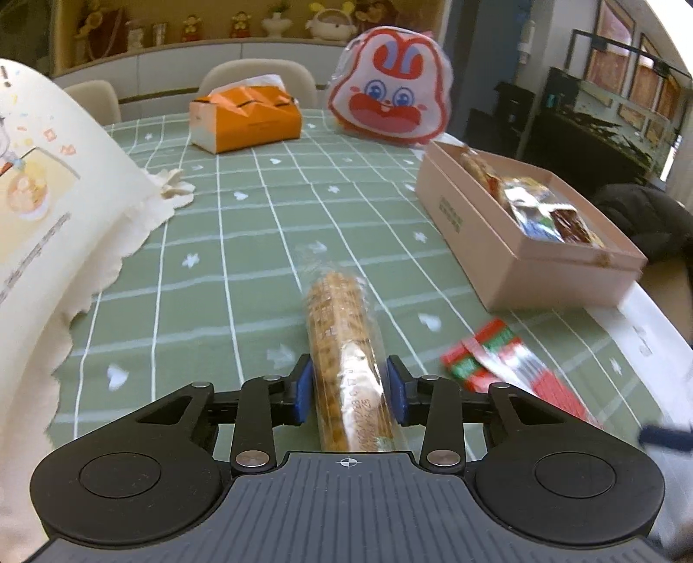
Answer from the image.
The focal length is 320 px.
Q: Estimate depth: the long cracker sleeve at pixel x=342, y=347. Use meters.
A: about 0.137 m
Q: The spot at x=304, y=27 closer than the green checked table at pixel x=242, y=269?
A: no
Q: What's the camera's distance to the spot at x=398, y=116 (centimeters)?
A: about 48.7 cm
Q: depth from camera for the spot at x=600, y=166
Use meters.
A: about 1.409 m
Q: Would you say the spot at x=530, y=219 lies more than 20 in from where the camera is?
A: no
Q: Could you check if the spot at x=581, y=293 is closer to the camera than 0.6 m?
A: yes
